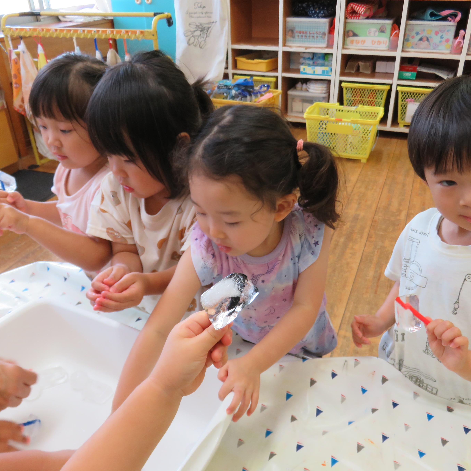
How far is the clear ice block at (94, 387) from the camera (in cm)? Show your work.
Endpoints: (70, 376), (109, 398)
Actual size ≈ 8.3 cm
Apparent size = √((109 - 70)² + (398 - 376)²) = 45 px
Focal length ≈ 430 px
Distance = focal length × actual size / apparent size = 430 × 8.3 / 45 = 79.3 cm
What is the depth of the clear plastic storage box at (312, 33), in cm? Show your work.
Endpoints: (285, 31), (328, 32)
Actual size ≈ 30.8 cm
Apparent size = √((328 - 285)² + (32 - 31)²) = 43 px
Distance = focal length × actual size / apparent size = 430 × 30.8 / 43 = 308.0 cm
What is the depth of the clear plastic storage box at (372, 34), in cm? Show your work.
Endpoints: (344, 32), (390, 34)
Actual size ≈ 31.2 cm
Apparent size = √((390 - 344)² + (34 - 32)²) = 46 px
Distance = focal length × actual size / apparent size = 430 × 31.2 / 46 = 291.7 cm
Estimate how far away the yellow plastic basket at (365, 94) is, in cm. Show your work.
Endpoints: (341, 84), (389, 87)
Actual size ≈ 35.1 cm
Apparent size = √((389 - 341)² + (87 - 84)²) = 48 px
Distance = focal length × actual size / apparent size = 430 × 35.1 / 48 = 314.4 cm
